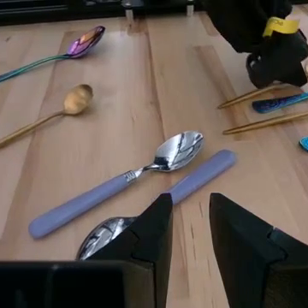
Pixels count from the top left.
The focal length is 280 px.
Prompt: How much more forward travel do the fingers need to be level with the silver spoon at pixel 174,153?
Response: Approximately 5.5 inches.

